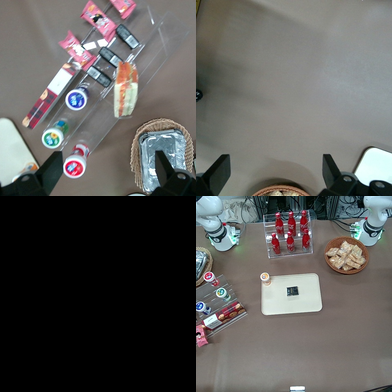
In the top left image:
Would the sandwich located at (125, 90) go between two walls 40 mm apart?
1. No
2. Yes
1
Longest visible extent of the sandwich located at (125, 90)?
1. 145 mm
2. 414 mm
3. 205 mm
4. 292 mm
1
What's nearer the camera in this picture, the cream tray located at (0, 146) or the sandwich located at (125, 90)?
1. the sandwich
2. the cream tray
1
